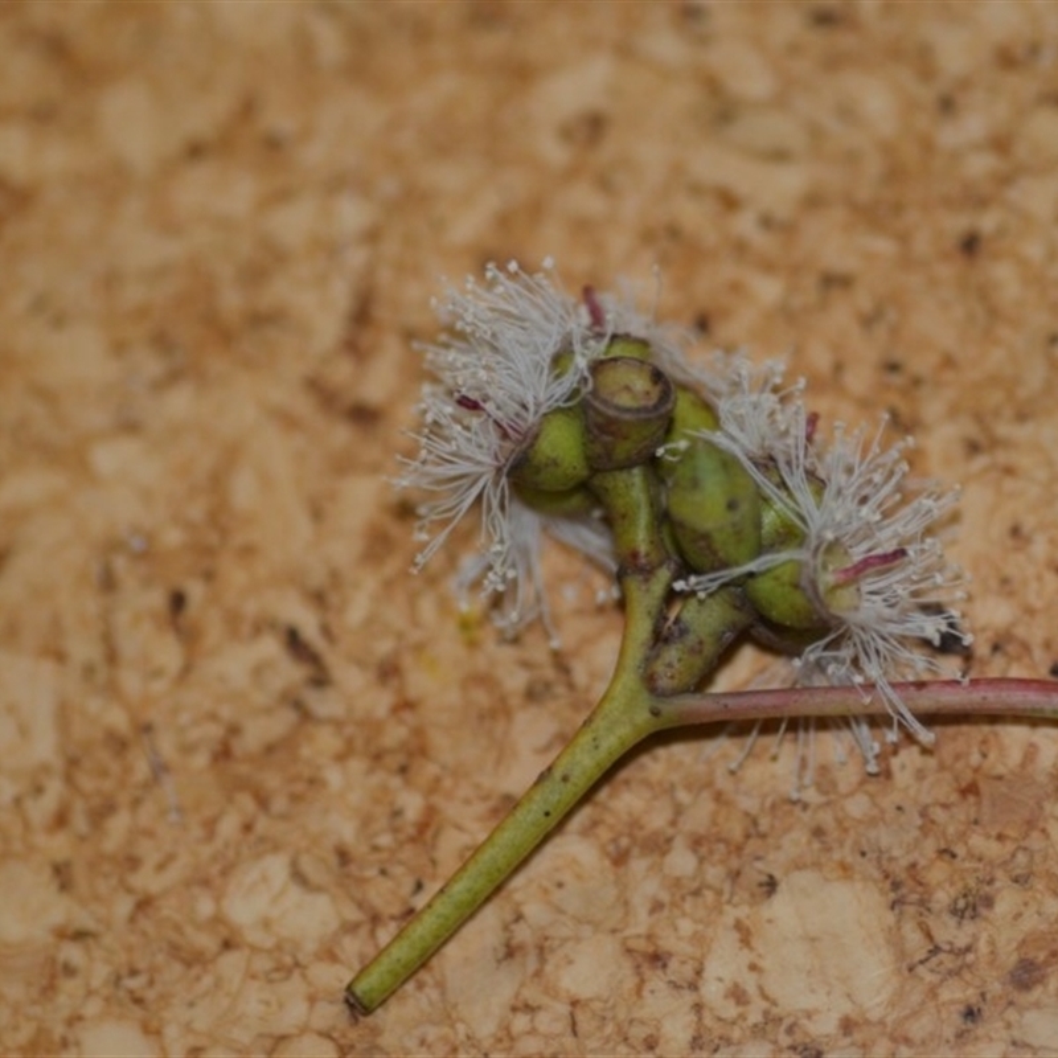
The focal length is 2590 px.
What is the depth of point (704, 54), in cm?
12.1
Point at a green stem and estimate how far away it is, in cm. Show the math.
Pixel: (568, 769)
Opposite edges: (369, 1011), (655, 507)
Size in pixels = √((655 − 369)² + (1011 − 507)²) = 579 px
True size ≈ 2.2 cm
Distance = focal length × true size ÷ size in pixels = 2590 × 2.2 ÷ 579 = 9.8 cm
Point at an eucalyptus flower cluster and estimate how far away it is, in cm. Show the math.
Pixel: (669, 544)
Opposite edges: (426, 385), (1056, 713)
Size in pixels = √((1056 − 426)² + (713 − 385)²) = 710 px
True size ≈ 2.8 cm
Distance = focal length × true size ÷ size in pixels = 2590 × 2.8 ÷ 710 = 10.2 cm
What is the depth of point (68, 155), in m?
0.12
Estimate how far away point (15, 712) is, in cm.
11.0
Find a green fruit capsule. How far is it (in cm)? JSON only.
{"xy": [712, 507], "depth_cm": 9.8}
